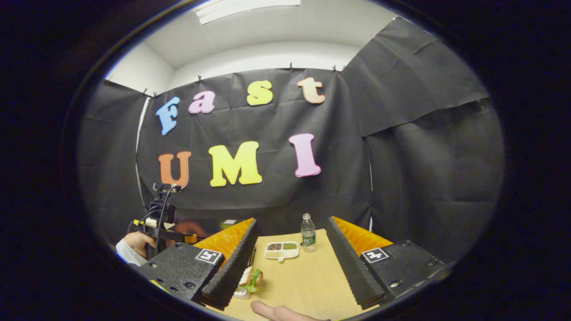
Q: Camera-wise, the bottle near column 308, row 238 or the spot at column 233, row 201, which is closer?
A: The bottle near column 308, row 238
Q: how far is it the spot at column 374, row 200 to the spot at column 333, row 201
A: About 12.3 in
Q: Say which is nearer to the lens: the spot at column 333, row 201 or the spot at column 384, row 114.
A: The spot at column 384, row 114
